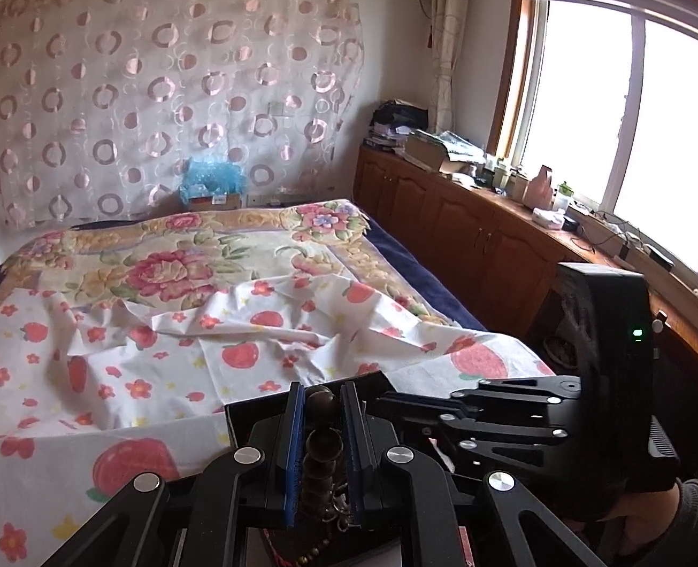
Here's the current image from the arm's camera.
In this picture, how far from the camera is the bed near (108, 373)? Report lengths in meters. Roughly 0.49 m.
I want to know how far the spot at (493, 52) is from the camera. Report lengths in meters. Around 1.50 m.
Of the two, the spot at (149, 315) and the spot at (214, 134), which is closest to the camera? The spot at (149, 315) is closer.
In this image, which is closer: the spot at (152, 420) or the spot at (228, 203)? Going with the spot at (152, 420).
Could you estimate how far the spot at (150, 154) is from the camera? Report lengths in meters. The camera is 1.49 m from the spot at (150, 154).
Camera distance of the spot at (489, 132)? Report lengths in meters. That's 1.71 m.
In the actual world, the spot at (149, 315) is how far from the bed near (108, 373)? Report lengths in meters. About 0.22 m.
